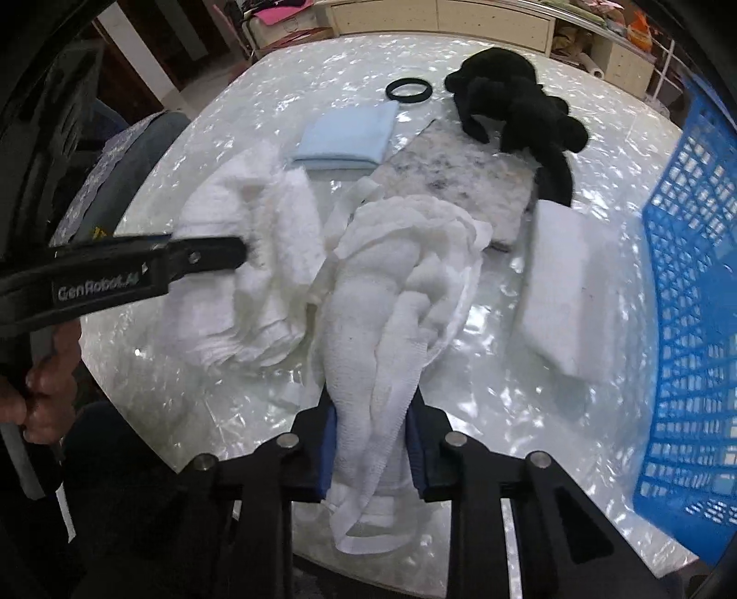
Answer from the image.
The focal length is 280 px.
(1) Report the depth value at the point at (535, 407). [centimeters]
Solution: 11.9 cm
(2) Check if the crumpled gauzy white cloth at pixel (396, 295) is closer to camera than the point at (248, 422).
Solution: yep
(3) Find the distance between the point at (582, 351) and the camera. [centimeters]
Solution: 10.5 cm
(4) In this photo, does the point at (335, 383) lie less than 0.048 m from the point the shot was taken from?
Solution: nope
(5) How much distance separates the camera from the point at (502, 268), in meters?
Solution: 0.143 m
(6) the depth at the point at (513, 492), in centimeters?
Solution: 6.1 cm
